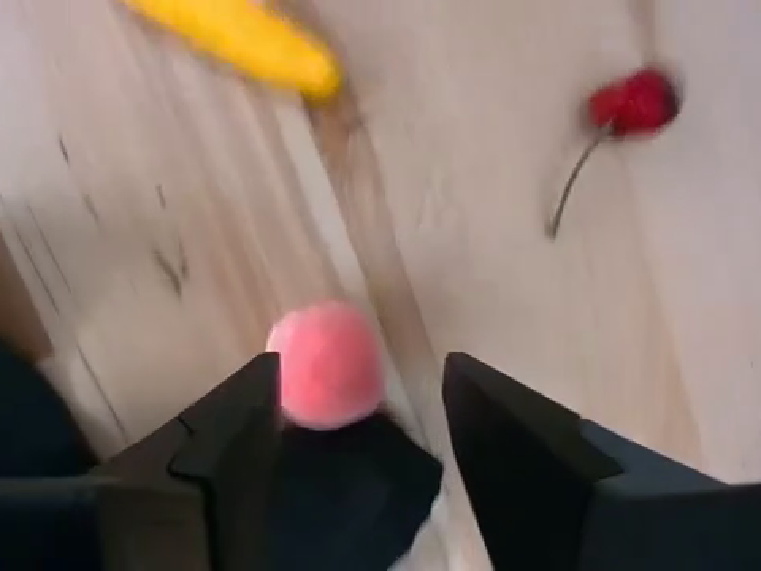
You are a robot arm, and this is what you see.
With the gripper as reference, the small pink ball seen at (x=325, y=365) sits to the left.
Only counting the approach direction, the small pink ball seen at (x=325, y=365) is forward of the fingertip plane by 1.0in.
